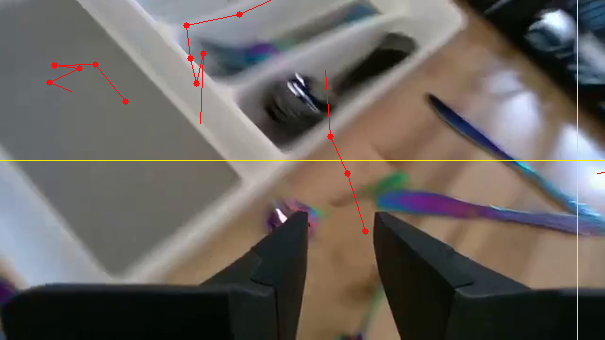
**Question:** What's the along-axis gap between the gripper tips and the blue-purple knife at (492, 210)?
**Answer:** 0.152 m

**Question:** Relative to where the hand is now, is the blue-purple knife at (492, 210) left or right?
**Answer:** Right

